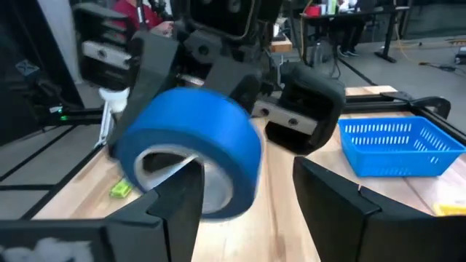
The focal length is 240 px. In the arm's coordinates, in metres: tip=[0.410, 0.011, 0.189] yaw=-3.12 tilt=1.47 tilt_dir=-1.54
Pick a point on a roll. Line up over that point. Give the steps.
Roll: at (191, 154)
Spot straight below the gripper: below the picture
Gap right in the picture ≈ -0.023 m
Gap up in the picture ≈ -0.016 m (as if seen from straight overhead; perspective puts the point's pixel above the landing spot)
Picture right, in the arm's axes = (cos(yaw), sin(yaw)) = (cos(-3.12), sin(-3.12)) = (-1.000, -0.022)
Picture up, in the arm's axes = (-sin(yaw), cos(yaw)) = (0.022, -1.000)
Move = gap right · picture right + gap up · picture up = -0.023 · (-1.000, -0.022) + (-0.016) · (0.022, -1.000) = (0.023, 0.017) m
New position = tip + move = (0.410, 0.011) + (0.023, 0.017) = (0.433, 0.028) m
Distance to move = √(0.023² + 0.017²) = 0.029 m
Lined up already (within 0.02 m)? 0.029 ≥ 0.02, so no
